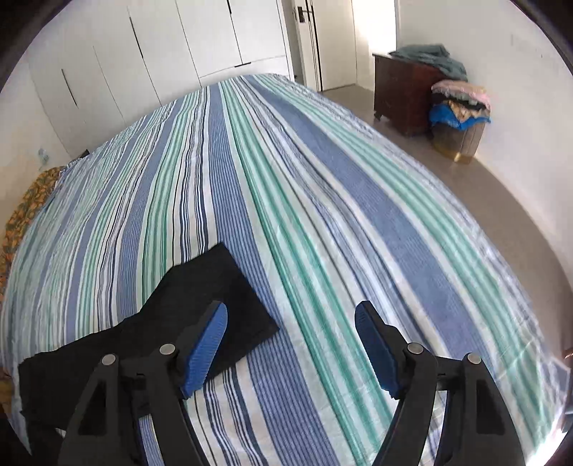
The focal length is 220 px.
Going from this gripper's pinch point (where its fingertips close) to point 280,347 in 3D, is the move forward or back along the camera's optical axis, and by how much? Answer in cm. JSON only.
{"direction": "forward", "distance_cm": 8.6}

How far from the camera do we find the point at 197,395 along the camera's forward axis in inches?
7.51

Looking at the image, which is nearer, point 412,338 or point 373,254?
point 412,338

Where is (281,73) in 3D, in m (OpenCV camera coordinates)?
(-0.084, -1.535, 1.532)

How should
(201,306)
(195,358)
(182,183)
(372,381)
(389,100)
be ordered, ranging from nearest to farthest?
(195,358) → (372,381) → (201,306) → (182,183) → (389,100)

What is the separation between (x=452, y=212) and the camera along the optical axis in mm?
275

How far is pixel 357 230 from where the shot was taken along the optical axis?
28.2 cm

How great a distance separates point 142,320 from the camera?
246mm

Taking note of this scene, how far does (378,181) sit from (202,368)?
0.347 metres

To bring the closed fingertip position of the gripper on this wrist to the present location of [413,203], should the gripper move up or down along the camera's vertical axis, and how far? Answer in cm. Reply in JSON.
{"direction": "up", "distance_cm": 10.0}

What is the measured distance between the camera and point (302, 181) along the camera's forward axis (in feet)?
1.152

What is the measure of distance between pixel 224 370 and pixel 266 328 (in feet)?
0.225

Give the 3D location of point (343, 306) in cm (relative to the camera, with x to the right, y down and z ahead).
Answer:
(5.8, 6.6, 22.9)

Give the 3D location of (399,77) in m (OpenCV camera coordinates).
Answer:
(0.690, -1.072, 0.971)

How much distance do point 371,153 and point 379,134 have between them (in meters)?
0.126

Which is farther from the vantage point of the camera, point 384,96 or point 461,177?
point 384,96

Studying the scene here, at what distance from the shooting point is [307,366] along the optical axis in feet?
0.655

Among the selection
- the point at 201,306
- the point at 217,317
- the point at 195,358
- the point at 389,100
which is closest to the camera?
the point at 195,358

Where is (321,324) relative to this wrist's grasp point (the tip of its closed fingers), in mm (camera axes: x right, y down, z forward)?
(31, 46, 93)

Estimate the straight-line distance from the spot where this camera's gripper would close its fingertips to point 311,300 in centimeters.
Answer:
11.4

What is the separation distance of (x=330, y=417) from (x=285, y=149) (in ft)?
1.452

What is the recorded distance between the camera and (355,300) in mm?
230

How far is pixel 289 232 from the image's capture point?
29.4cm

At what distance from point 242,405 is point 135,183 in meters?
0.573

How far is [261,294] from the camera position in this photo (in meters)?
0.251

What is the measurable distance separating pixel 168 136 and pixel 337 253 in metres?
0.699

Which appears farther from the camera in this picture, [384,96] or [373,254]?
[384,96]
